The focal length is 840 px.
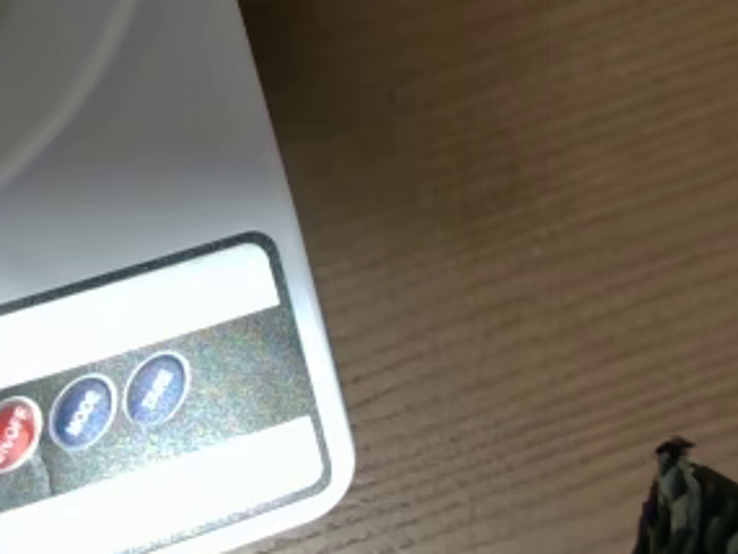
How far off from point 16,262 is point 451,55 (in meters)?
0.102

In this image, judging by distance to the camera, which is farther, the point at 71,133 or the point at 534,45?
the point at 534,45

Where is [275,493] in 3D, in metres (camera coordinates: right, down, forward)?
(-0.019, 0.043, 0.170)

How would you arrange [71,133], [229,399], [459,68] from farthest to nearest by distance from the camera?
1. [459,68]
2. [229,399]
3. [71,133]

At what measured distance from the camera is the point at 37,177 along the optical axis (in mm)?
142

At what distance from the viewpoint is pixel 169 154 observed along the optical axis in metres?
0.149

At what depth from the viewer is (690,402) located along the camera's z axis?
0.701 ft

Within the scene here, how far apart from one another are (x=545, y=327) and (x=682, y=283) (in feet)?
0.118

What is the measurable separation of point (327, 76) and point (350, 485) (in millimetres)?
90

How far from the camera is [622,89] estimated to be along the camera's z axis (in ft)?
0.654

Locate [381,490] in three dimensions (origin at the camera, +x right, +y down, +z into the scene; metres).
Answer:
(0.002, 0.047, 0.194)

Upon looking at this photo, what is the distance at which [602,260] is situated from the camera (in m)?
0.203

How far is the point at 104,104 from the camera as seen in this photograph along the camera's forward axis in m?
0.143

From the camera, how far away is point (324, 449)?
17.1 centimetres

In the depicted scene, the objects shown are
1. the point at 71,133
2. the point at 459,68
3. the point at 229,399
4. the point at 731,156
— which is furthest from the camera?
the point at 731,156

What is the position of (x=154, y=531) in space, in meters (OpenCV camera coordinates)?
(-0.042, 0.050, 0.164)

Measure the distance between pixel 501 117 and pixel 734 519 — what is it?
0.384 feet

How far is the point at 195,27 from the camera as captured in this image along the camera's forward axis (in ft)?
0.481

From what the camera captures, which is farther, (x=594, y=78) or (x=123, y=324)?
(x=594, y=78)

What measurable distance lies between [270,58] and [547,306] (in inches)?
3.32

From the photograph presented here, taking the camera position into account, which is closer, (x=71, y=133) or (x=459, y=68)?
(x=71, y=133)

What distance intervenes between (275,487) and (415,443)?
38 mm

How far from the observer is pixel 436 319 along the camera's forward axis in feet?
0.631
